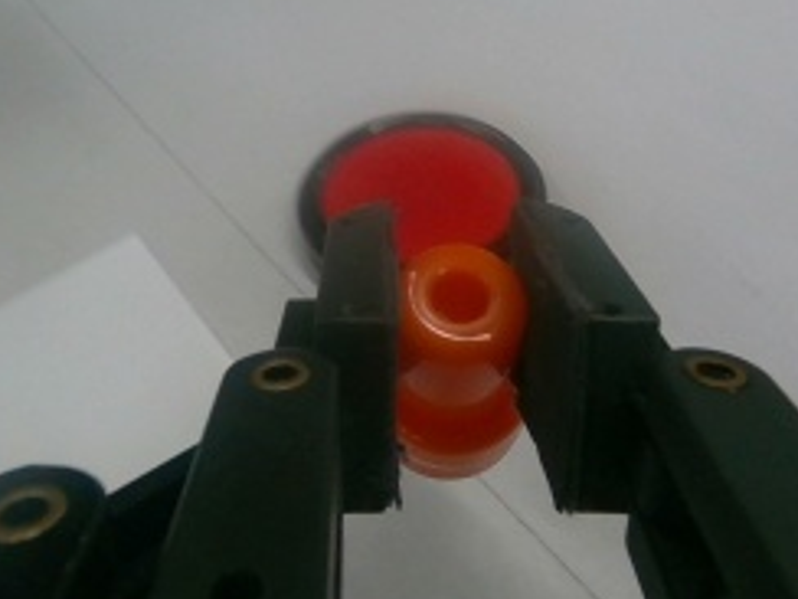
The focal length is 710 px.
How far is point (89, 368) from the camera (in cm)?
18.1
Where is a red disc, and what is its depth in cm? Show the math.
Position in the image: (430, 168)
Endpoints: (321, 201), (519, 181)
Span in the image = √((519 − 321)² + (201 − 181)²) = 199 px
Actual span ≈ 5.6 cm
Depth = focal length × actual span ÷ span in the image = 710 × 5.6 ÷ 199 = 20.0 cm
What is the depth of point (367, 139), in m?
0.216
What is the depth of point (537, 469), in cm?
15.4
